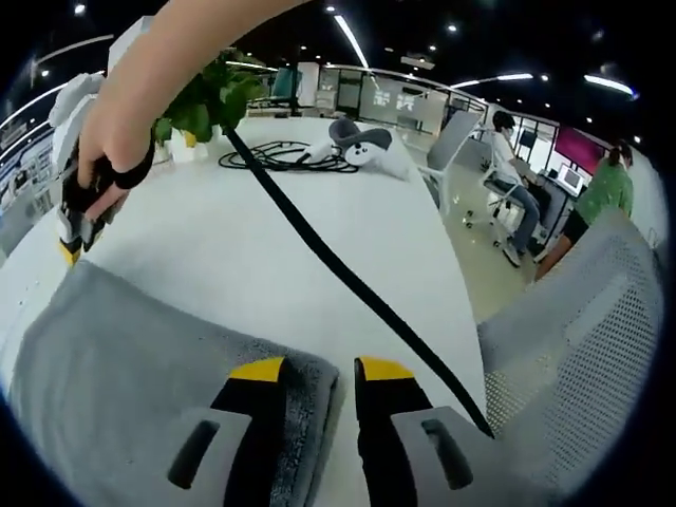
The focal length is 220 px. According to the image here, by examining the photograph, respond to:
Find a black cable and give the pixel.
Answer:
[349, 285]

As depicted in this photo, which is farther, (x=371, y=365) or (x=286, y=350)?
(x=286, y=350)

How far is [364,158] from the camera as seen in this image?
0.41 meters

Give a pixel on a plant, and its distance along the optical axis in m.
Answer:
[201, 100], 0.313 m

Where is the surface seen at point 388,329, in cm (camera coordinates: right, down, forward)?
(4.2, 5.3, 15.7)

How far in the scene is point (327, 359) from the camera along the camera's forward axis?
0.441ft

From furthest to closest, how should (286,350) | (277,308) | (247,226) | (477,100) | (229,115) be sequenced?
(477,100), (229,115), (247,226), (277,308), (286,350)

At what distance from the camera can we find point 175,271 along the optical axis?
0.18 metres

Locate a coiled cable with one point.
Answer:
(280, 158)

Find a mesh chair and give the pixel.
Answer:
(592, 349)

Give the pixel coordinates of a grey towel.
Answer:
(137,370)

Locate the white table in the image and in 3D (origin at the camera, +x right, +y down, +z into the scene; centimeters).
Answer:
(243, 243), at (-9.0, -1.5, 21.8)

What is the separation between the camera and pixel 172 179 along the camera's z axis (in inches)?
14.20

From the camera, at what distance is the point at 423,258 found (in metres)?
0.23

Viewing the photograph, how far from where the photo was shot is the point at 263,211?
0.883 ft

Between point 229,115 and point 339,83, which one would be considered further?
point 339,83

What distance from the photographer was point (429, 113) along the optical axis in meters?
4.67

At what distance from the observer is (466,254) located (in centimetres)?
170.1

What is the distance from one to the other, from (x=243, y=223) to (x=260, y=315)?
13.2 cm

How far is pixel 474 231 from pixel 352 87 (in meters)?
5.19

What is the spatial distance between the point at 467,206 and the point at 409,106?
4018 mm

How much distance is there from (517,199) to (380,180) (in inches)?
80.45

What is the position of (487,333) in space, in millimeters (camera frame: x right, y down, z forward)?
(141, 68, 157)
